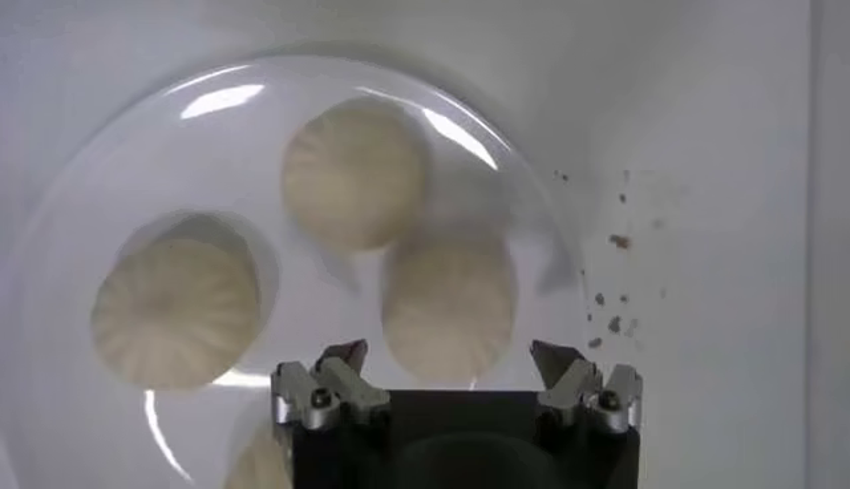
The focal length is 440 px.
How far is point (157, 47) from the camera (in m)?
0.259
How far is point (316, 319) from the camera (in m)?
0.266
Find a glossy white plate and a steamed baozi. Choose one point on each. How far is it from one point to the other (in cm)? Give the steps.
Glossy white plate: at (80, 188), depth ≈ 23.2 cm
Steamed baozi: at (355, 173), depth ≈ 23.2 cm
Offset in the image plane ≈ 14.7 cm
Depth offset = 23.2 - 23.2 = 0.0 cm
Straight-line distance = sqrt(offset in the image plane^2 + depth offset^2) = sqrt(14.7^2 + 0.0^2) = 14.7 cm
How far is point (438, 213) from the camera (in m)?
0.275
